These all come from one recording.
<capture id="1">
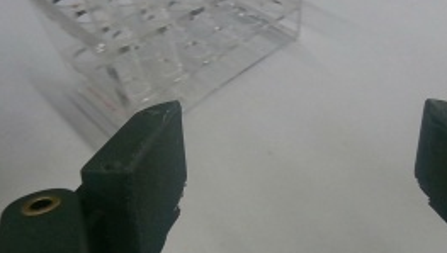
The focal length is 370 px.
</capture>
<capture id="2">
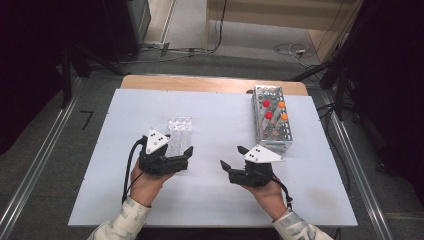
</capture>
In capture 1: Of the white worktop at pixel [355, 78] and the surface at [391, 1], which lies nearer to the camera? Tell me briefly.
The white worktop at pixel [355, 78] is nearer the lens.
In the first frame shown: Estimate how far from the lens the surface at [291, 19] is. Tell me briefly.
The depth is 31.3 centimeters.
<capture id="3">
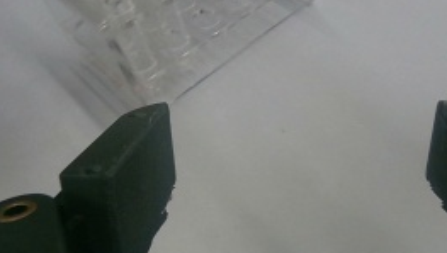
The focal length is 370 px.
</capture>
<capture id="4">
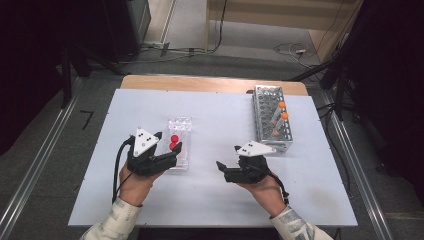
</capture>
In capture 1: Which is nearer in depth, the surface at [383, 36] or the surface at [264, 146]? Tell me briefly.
The surface at [264, 146] is nearer the lens.
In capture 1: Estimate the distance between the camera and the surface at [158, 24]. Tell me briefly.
20.5 centimeters.
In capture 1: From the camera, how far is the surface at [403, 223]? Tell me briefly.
The camera is 18.3 centimeters from the surface at [403, 223].
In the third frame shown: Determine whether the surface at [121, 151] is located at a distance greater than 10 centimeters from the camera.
no
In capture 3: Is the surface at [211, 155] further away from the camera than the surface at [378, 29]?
no
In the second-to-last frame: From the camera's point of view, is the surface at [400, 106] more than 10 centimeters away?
yes
